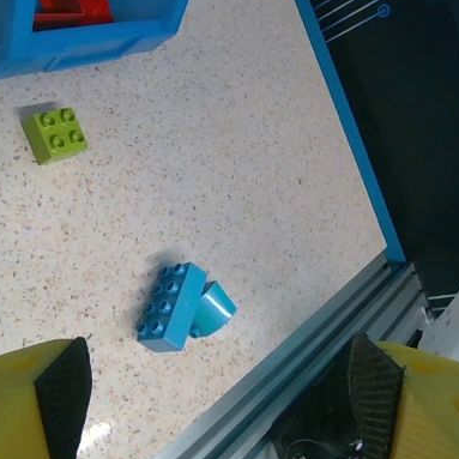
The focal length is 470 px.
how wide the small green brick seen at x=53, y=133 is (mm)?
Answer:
36
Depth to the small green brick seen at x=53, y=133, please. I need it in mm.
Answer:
317
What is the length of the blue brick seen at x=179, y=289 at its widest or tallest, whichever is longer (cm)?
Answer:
6.7
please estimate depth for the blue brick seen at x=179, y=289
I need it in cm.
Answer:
34.2
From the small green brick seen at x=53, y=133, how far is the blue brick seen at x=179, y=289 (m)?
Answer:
0.141
